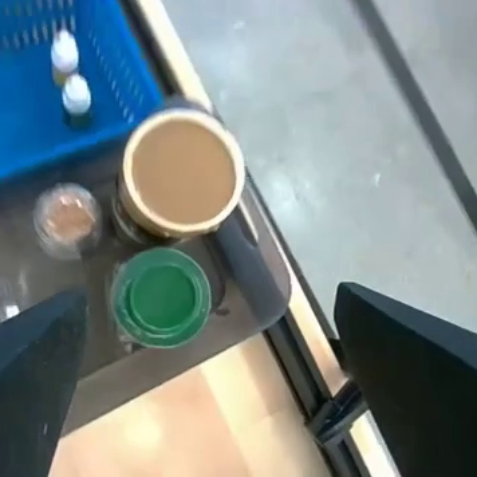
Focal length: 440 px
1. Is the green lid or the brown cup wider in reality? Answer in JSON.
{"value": "brown cup"}
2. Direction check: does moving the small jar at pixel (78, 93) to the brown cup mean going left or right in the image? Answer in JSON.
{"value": "right"}
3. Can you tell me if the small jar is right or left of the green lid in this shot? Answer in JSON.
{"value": "left"}
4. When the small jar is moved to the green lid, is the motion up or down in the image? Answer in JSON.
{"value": "down"}
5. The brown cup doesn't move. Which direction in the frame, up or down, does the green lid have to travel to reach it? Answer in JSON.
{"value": "up"}
